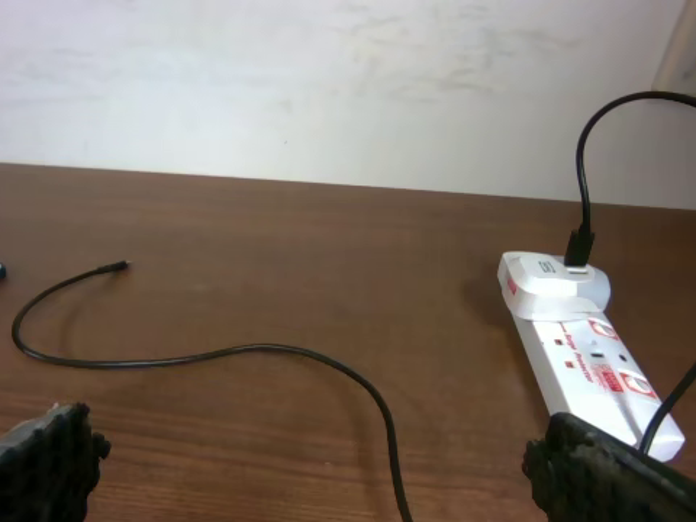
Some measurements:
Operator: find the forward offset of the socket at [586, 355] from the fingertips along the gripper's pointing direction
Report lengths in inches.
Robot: About 7.5 inches, forward only.
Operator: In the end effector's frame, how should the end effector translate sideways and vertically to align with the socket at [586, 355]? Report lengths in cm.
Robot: Shift 17.9 centimeters to the right and 11.9 centimeters down.
